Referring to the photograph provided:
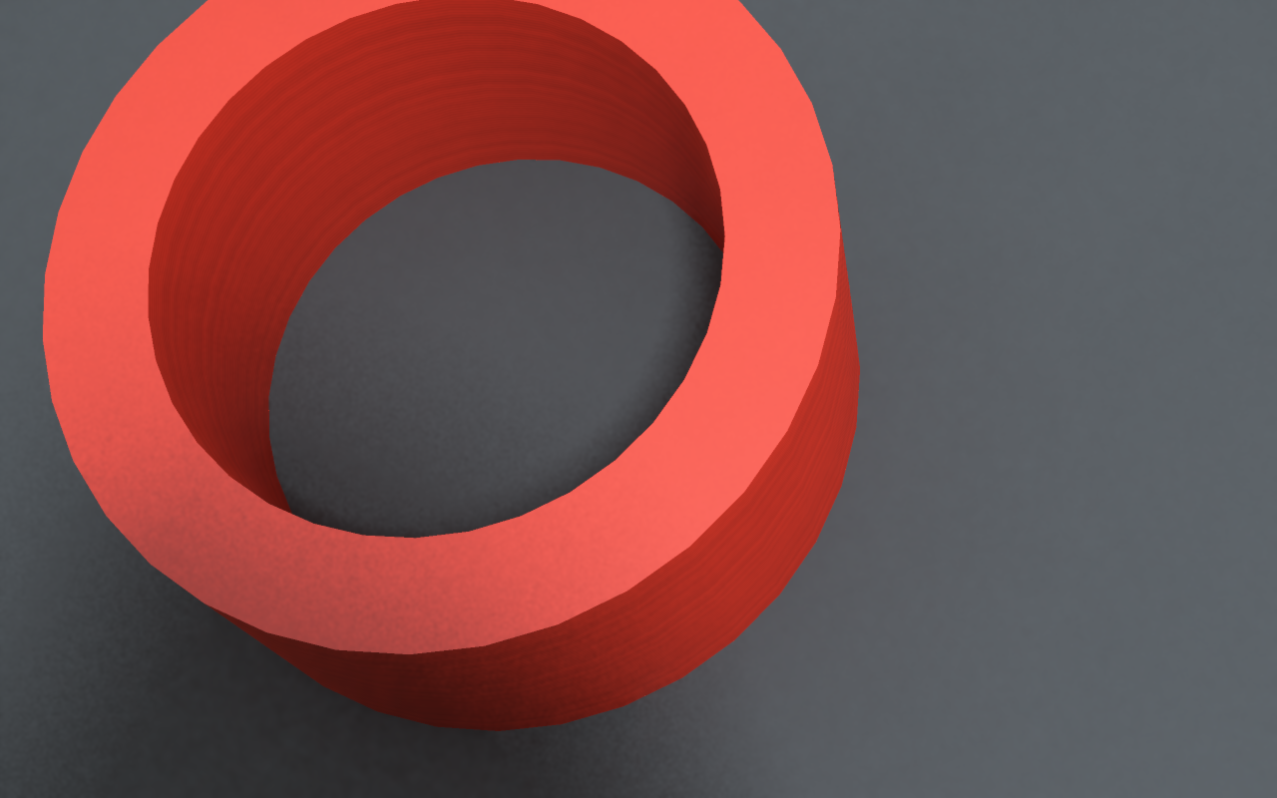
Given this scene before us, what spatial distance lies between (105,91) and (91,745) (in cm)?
10.9

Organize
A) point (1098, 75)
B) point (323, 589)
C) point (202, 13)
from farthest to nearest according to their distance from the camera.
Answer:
point (1098, 75) → point (202, 13) → point (323, 589)

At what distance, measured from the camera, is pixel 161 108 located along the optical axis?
267 mm

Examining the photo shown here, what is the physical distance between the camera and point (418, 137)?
11.76 inches

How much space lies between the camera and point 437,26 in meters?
0.272

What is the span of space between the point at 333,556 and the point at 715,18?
86 millimetres

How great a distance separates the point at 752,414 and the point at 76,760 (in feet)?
0.390

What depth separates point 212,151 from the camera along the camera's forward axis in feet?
0.880

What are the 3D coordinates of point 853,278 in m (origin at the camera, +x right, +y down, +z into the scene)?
(0.032, -0.018, 0.294)

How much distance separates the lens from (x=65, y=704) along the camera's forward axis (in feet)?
0.952

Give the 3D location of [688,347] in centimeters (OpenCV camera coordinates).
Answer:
(0.8, -0.8, 29.4)

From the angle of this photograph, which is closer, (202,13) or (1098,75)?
(202,13)

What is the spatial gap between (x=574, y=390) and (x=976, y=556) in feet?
0.211

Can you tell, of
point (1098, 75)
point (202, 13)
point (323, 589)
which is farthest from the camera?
point (1098, 75)

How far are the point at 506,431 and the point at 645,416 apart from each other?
0.021 m

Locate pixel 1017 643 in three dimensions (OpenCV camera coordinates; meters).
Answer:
(0.052, 0.034, 0.272)

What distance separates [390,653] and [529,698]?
32mm

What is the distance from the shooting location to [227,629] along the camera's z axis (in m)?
0.290

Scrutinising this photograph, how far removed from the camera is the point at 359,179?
0.301 m

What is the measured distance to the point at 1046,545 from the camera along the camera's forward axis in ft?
0.904

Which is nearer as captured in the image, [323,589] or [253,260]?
[323,589]

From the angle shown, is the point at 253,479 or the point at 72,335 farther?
the point at 253,479

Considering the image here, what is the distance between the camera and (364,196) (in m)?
0.305
